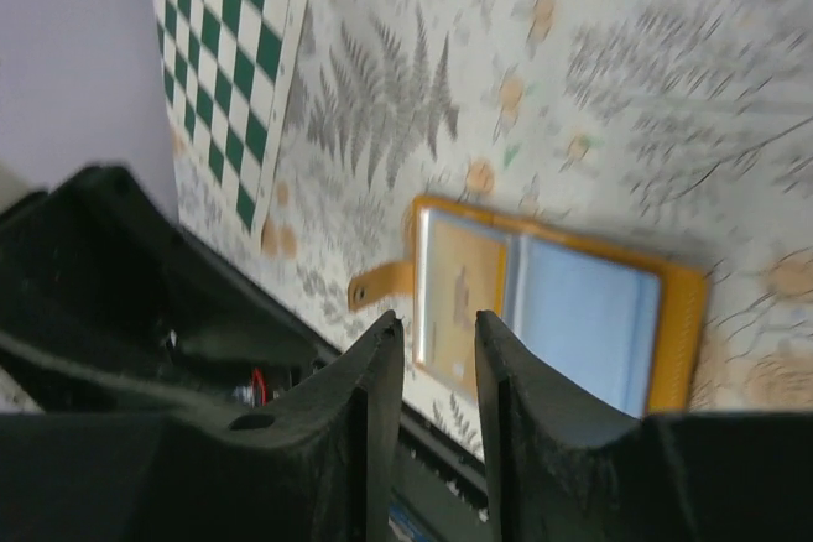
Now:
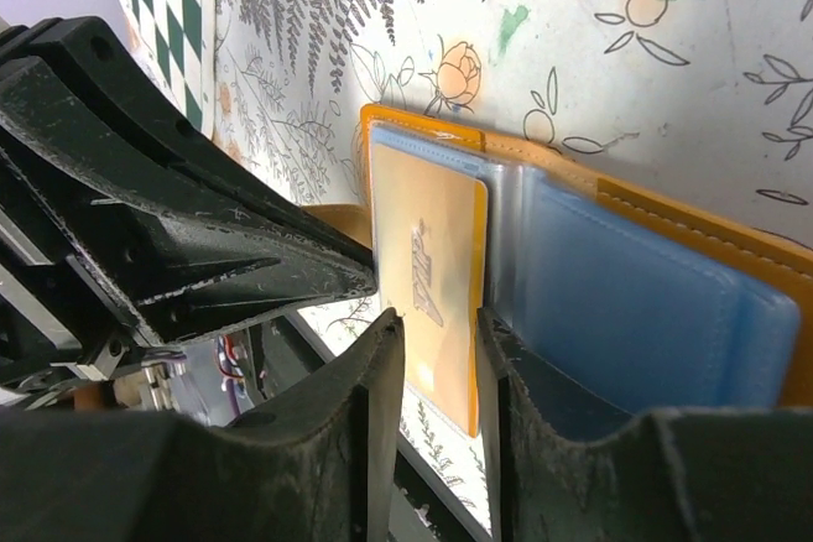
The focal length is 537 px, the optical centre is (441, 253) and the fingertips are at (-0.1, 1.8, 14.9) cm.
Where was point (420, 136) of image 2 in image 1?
[454, 215]
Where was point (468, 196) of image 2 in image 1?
[494, 253]
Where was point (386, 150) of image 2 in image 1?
[435, 223]
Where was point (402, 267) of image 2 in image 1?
[445, 295]
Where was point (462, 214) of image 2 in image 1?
[490, 264]
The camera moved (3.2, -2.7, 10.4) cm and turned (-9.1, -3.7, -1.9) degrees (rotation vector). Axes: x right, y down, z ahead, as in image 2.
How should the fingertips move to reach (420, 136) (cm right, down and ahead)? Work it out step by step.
In image 1: (454, 215)
Lens distortion: small
Without the rotation = (454, 215) rotated by (9.1, 3.7, 1.9) degrees = (492, 128)
Disparity in x = 492 - 420 = 72 px
Pixels from centre = 492 - 441 = 51 px
Depth = (focal length * move right - pixels from centre * move ahead) / disparity = (537 * 3.2 - 51 * 10.4) / 72 = (1718.4 - 530.4) / 72 = 1188 / 72 = 16.5 cm
Right of the camera = (x - centre x) * depth / focal length = (420 - 441) * 16.5 / 537 = -0.6 cm
Down from the camera = (y - centre y) * depth / focal length = (136 - 253) * 16.5 / 537 = -3.6 cm
From the fingertips = (right, down, depth) - fingertips = (-0.6, -3.6, 16.5) - (-0.1, 1.8, 14.9) = (-0.5, -5.4, 1.6) cm
Between the fingers? no
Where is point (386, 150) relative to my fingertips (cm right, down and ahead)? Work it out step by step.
In image 1: (435, 223)
Lens distortion: small
Without the rotation = (435, 223) rotated by (9.1, 3.7, 1.9) degrees = (472, 136)
Disparity in x = 472 - 386 = 86 px
Pixels from centre = 472 - 441 = 31 px
Depth = (focal length * move right - pixels from centre * move ahead) / disparity = (537 * 3.2 - 31 * 10.4) / 86 = (1718.4 - 322.4) / 86 = 1396 / 86 = 16.2 cm
Right of the camera = (x - centre x) * depth / focal length = (386 - 441) * 16.2 / 537 = -1.7 cm
Down from the camera = (y - centre y) * depth / focal length = (150 - 253) * 16.2 / 537 = -3.1 cm
From the fingertips = (right, down, depth) - fingertips = (-1.7, -3.1, 16.2) - (-0.1, 1.8, 14.9) = (-1.6, -4.9, 1.3) cm
Between the fingers? no
